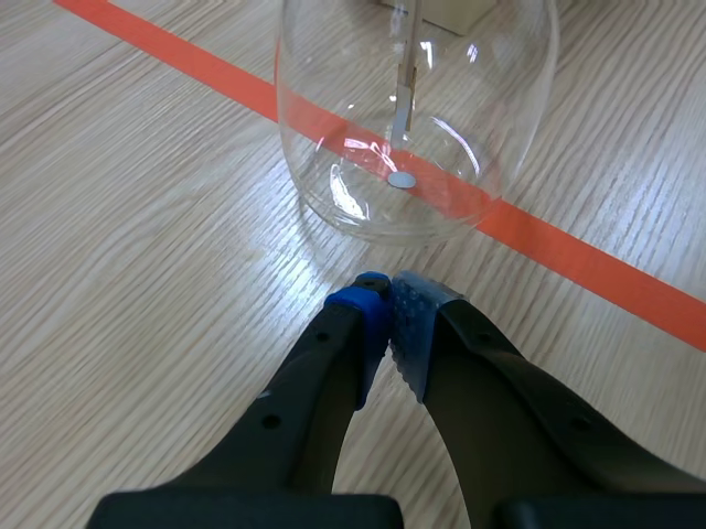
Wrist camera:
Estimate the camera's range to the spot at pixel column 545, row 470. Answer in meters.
0.080 meters
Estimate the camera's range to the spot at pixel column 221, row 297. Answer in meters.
0.165 meters
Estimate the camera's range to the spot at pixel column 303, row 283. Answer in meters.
0.168 meters
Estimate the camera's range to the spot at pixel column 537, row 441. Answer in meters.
0.082 meters
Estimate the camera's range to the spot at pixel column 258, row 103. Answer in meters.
0.215 meters
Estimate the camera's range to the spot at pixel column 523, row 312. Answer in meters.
0.162 meters
